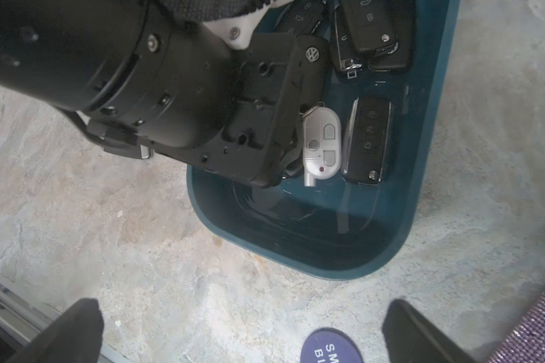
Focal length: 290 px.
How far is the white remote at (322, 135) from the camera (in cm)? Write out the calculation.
Actual size ≈ 5.6 cm
Endpoints: (322, 107), (322, 179)
Size in the image = 179 - 107 = 72 px
Distance = focal length · actual size / size in the image = 290 · 5.6 / 72 = 22.6 cm
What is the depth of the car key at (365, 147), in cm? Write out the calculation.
Actual size ≈ 6.6 cm
Endpoints: (361, 183), (371, 96)
Size in the image = √((371 - 361)² + (183 - 96)²) = 88 px
Distance = focal length · actual size / size in the image = 290 · 6.6 / 88 = 21.8 cm
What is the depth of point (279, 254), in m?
0.20
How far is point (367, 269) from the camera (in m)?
0.18
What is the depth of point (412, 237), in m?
0.23
